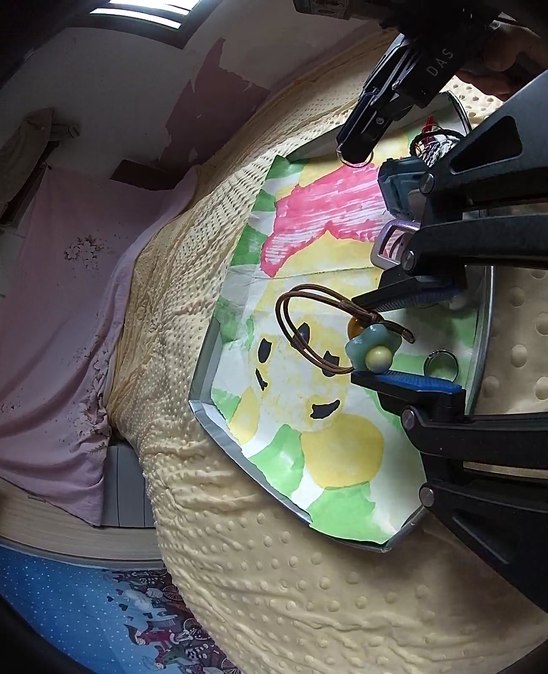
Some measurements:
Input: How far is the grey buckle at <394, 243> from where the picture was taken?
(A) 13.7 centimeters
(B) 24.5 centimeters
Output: (A) 13.7 centimeters
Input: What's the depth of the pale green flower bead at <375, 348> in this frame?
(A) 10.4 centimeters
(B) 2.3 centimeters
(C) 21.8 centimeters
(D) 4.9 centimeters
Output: (A) 10.4 centimeters
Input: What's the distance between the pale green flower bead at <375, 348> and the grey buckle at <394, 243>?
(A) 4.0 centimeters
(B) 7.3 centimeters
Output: (B) 7.3 centimeters
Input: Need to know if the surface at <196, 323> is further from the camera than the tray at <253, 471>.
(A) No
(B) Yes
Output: (B) Yes
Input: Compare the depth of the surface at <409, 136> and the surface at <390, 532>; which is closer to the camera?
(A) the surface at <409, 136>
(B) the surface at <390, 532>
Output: (B) the surface at <390, 532>
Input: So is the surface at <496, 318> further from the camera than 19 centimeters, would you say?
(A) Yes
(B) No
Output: (B) No
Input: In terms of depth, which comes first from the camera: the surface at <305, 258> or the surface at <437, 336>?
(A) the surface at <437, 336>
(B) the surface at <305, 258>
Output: (A) the surface at <437, 336>
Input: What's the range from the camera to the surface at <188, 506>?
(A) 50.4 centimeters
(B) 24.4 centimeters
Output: (B) 24.4 centimeters
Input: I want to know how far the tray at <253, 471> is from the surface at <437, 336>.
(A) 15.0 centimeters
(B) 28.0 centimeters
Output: (A) 15.0 centimeters
